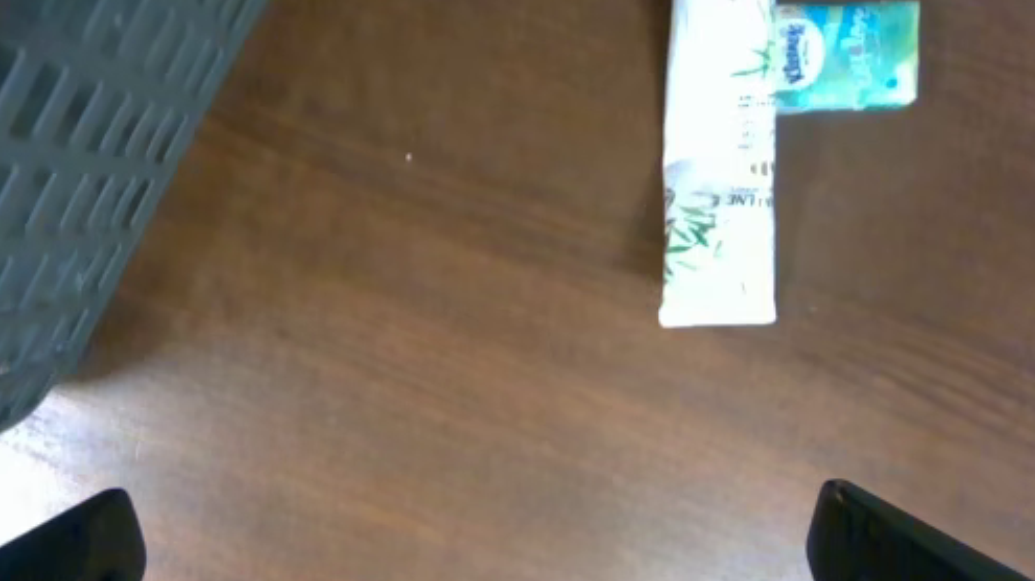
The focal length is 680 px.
If the gripper is at the image centre, which way, left or right, must it move in the image to reach the tube?
(A) left (B) right
-> (B) right
Would rotating the camera to the left push the dark grey lattice basket at (30, 30) further from the centre of view?
(A) yes (B) no
-> (B) no
